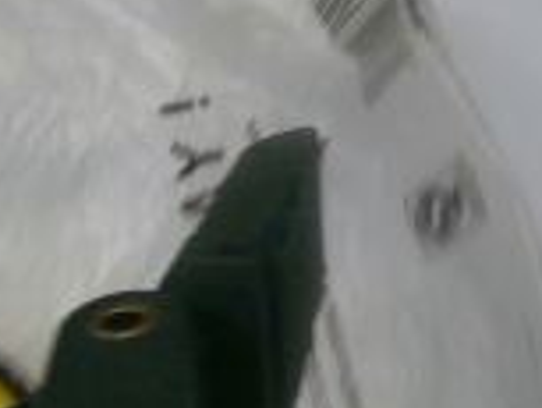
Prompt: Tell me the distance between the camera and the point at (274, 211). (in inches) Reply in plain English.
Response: 3.2 inches.

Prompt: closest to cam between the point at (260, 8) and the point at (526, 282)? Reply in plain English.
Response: Pretty sure it's the point at (526, 282).

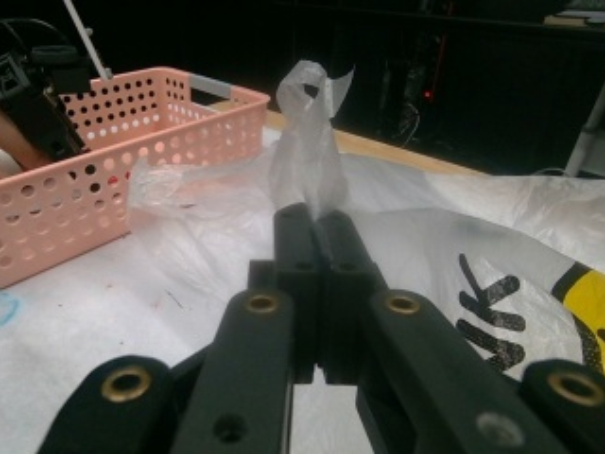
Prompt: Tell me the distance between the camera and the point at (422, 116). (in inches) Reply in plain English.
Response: 80.1 inches.

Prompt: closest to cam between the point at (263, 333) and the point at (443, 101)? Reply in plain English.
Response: Pretty sure it's the point at (263, 333).

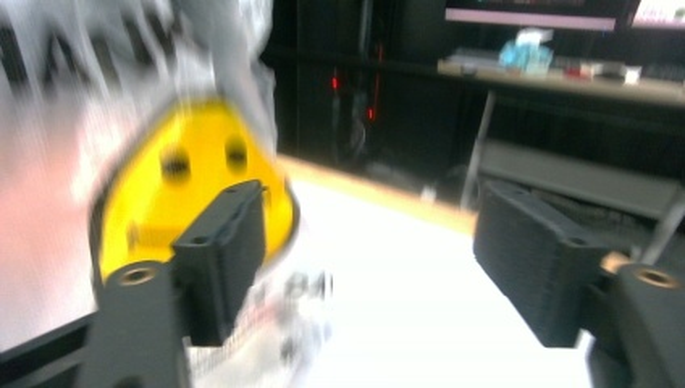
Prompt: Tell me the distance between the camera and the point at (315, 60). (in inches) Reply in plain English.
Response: 47.7 inches.

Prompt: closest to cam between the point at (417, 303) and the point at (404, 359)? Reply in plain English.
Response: Pretty sure it's the point at (404, 359).

